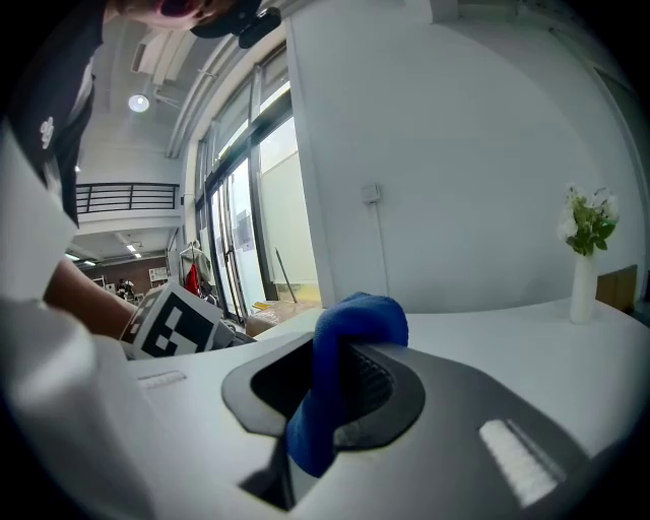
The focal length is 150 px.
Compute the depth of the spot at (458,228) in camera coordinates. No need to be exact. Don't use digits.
Forty-seven centimetres.

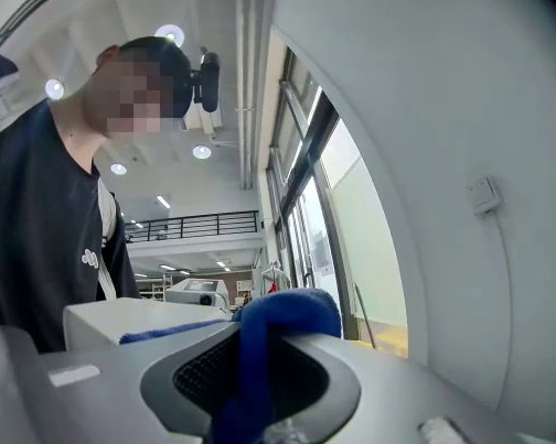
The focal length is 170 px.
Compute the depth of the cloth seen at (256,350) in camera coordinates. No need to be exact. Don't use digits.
Eight centimetres.

